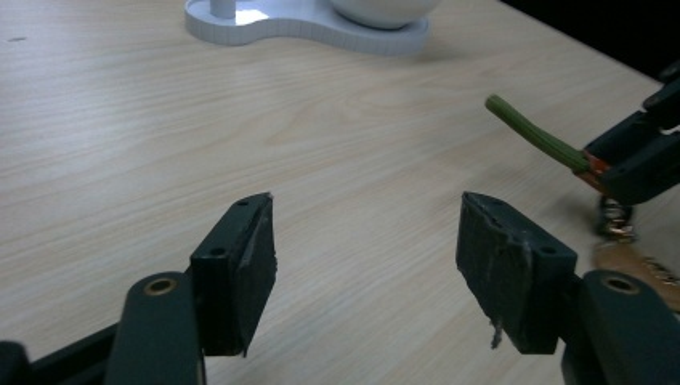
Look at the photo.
Give me the range from the camera to the surface at 238,312. Use m. 0.070 m
What's the depth to the surface at 621,180? Use m. 0.179 m
distance camera the surface at 10,198
Use m. 0.144 m
